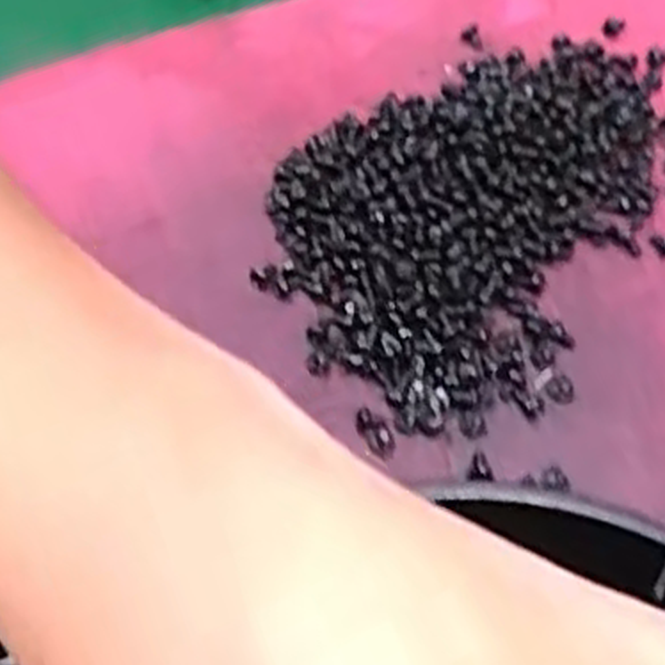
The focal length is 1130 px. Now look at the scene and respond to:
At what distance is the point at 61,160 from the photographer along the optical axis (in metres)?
0.263

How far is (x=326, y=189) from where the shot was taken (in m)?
0.255

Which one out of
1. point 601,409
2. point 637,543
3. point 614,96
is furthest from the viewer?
point 614,96

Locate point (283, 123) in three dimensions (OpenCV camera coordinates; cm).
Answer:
(-1.2, -5.1, 27.2)

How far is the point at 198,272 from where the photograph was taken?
0.838 ft

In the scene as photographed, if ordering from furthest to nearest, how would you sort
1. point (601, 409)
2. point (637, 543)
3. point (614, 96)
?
point (614, 96), point (601, 409), point (637, 543)

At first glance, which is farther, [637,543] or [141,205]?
[141,205]

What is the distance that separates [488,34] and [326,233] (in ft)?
0.245

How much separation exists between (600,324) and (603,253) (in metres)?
0.018

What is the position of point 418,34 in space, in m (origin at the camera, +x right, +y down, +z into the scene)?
(0.022, -0.076, 0.282)

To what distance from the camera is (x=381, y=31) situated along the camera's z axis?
0.283 m

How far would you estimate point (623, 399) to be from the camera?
244mm

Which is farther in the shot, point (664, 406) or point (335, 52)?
point (335, 52)

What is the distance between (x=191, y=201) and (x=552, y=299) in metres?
0.086

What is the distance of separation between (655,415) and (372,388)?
0.059 metres

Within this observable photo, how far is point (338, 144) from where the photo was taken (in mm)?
262

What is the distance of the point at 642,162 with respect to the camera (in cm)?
26.6

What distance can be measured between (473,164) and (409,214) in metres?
0.020

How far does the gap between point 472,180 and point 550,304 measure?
33mm

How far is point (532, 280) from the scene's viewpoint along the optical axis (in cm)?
25.4

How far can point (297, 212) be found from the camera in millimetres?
255

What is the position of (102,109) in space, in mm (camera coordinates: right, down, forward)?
(-56, -55, 270)

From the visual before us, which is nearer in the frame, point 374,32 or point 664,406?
point 664,406
